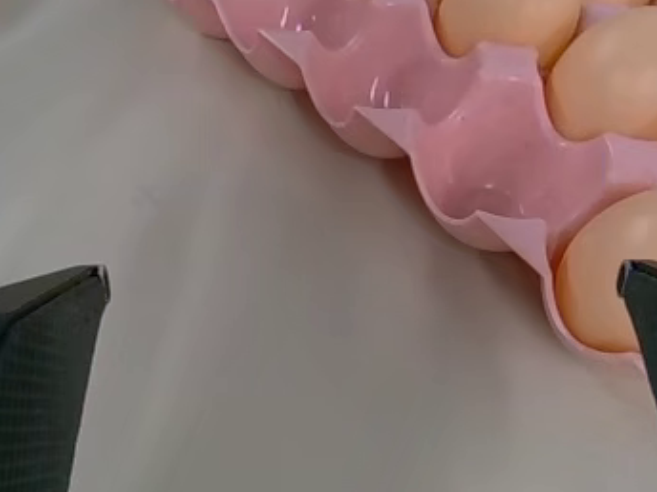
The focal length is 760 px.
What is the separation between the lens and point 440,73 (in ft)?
0.758

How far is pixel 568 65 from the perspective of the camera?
0.222 meters

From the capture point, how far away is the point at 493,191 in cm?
22.3

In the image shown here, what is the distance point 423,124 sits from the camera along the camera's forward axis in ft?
0.728

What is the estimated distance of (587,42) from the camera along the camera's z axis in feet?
0.726

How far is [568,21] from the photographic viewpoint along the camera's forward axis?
9.26 inches

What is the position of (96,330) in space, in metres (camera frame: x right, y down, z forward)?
(-0.031, 0.011, 0.100)

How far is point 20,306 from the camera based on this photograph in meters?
0.077

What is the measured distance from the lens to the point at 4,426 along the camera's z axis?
70 millimetres

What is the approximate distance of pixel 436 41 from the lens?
0.239m

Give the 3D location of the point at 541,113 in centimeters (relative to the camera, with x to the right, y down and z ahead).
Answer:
(6.2, -3.9, 21.8)
